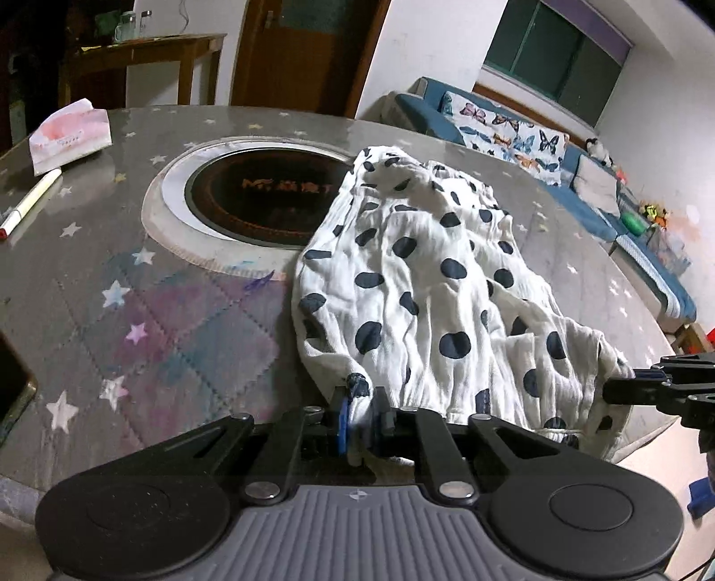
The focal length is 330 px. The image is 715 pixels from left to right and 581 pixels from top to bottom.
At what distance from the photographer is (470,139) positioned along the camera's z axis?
72.84 inches

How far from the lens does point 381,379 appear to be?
0.567ft

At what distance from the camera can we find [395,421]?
0.356 ft

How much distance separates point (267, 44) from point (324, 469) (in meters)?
2.522

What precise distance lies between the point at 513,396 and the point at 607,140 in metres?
4.064

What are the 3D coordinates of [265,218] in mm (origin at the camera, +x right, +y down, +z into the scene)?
(-89, -92, 300)

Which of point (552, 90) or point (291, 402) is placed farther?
point (552, 90)

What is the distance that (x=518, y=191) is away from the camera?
0.577 metres

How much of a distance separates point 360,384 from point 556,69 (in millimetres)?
3826

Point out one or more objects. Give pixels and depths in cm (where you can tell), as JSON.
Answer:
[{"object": "tissue pack", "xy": [69, 134]}, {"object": "star-patterned table", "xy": [133, 322], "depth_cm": 18.5}, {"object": "pen", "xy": [28, 201]}, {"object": "polka-dot garment", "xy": [429, 286], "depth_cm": 22.0}, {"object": "round black hotplate", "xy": [263, 201], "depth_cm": 32.0}]

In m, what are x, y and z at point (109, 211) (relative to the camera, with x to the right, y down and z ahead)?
(-0.247, -0.103, 0.248)

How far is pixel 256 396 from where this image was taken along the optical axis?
18.0cm

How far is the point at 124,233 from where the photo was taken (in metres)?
0.234

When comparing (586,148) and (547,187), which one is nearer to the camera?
(547,187)

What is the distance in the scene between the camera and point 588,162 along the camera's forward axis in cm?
217.2

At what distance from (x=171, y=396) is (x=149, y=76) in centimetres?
245.4

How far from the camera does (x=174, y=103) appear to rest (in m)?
1.669

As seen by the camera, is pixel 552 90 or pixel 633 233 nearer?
pixel 633 233
